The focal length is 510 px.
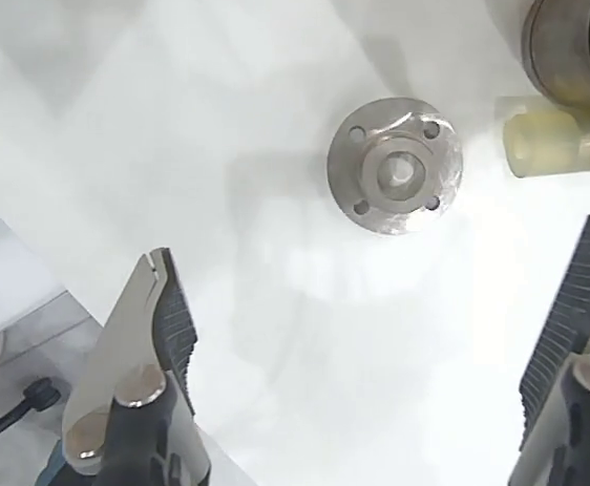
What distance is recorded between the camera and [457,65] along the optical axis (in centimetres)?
20.8

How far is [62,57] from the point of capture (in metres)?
0.219

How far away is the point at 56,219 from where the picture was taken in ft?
0.782

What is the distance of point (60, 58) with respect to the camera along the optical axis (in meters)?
0.219

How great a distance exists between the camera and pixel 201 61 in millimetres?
215

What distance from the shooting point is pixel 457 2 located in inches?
7.85

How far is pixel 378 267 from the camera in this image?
241mm

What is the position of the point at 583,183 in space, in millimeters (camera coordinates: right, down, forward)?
(132, -24, 221)

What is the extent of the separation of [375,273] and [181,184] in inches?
3.78

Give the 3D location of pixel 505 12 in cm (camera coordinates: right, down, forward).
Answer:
(8.7, -9.4, 20.0)

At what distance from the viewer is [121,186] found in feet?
0.766

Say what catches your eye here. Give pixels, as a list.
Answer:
- round metal flange [396, 166]
- small yellowish fitting [564, 145]

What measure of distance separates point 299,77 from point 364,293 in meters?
0.103

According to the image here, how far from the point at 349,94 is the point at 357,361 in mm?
128

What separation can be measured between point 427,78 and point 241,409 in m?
0.180
